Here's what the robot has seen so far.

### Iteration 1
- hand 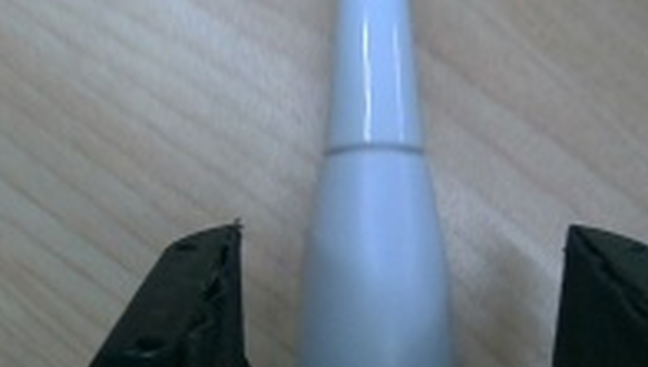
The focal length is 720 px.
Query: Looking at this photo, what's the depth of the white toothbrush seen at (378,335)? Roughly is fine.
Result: Roughly 87 mm
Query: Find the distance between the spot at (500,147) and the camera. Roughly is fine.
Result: Roughly 125 mm
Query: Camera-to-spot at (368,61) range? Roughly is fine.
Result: Roughly 96 mm

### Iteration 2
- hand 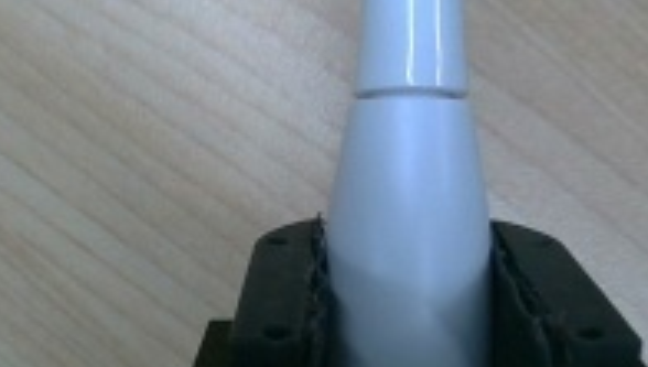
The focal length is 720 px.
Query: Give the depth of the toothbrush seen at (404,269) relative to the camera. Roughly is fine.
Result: Roughly 86 mm
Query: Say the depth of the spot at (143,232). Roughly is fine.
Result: Roughly 129 mm
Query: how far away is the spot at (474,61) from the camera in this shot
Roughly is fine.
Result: Roughly 129 mm
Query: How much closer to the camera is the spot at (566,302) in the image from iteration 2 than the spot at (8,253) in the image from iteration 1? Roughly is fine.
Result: 45 mm

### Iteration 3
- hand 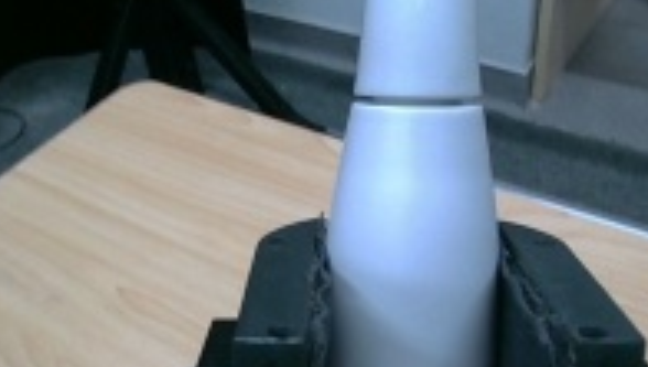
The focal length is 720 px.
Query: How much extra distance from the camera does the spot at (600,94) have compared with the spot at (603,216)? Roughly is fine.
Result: Roughly 235 mm
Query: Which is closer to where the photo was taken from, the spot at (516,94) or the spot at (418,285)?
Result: The spot at (418,285)
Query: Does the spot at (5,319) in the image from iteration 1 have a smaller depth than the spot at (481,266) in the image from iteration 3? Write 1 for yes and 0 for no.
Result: 0
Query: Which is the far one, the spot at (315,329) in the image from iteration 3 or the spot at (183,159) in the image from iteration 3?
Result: The spot at (183,159) in the image from iteration 3
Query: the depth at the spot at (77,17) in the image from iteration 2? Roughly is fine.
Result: Roughly 134 mm
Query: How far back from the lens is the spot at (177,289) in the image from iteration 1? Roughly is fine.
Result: Roughly 78 mm
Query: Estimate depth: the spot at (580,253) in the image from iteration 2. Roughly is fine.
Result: Roughly 123 mm
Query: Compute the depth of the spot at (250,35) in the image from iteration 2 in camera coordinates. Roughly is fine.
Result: Roughly 132 mm
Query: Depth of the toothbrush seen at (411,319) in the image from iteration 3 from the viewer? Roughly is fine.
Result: Roughly 87 mm
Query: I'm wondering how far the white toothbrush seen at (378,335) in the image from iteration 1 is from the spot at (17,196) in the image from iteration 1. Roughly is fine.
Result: Roughly 72 mm
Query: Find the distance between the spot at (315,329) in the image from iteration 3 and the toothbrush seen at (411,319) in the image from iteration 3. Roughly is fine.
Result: Roughly 13 mm
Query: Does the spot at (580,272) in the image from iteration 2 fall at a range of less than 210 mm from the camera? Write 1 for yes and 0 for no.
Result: 1
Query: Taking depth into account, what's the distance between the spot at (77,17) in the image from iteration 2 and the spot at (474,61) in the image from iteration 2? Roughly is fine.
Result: Roughly 72 mm
